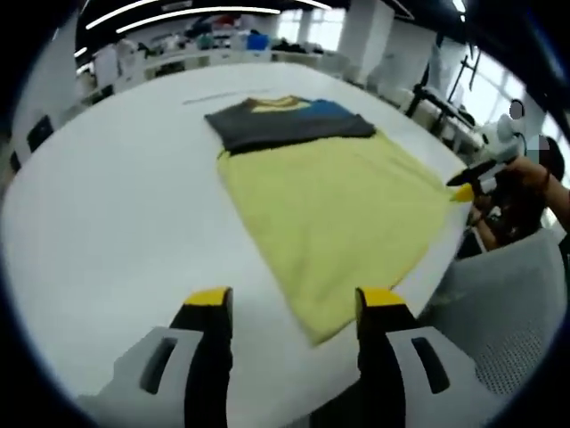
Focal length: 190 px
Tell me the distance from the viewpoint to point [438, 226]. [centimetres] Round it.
Looks like 22 centimetres.
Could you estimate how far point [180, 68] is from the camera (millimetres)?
2719 millimetres from the camera.
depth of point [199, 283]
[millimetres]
Looks like 134 millimetres.
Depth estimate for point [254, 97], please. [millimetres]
Its depth is about 410 millimetres.
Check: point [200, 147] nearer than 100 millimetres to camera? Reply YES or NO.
NO
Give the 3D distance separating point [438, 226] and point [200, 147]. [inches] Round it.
15 inches or so.
